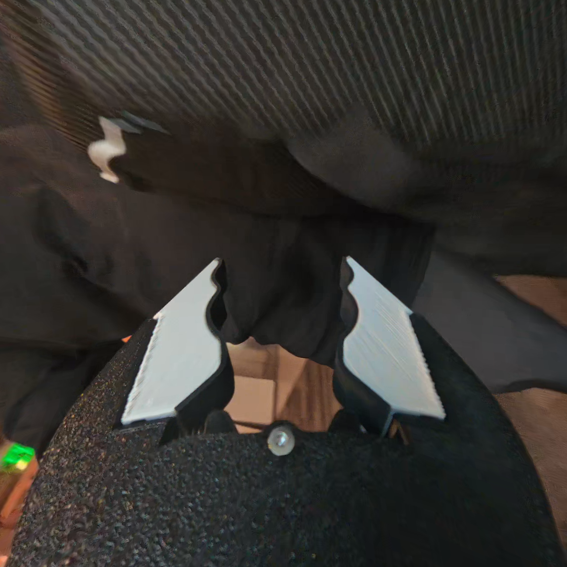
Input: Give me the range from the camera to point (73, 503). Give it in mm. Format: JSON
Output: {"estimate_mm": 46}
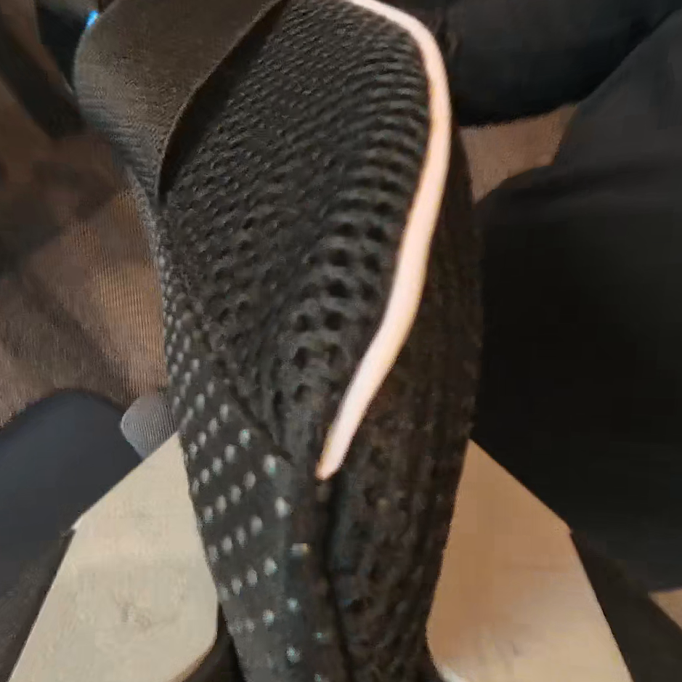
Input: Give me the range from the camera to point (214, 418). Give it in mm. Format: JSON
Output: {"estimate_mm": 68}
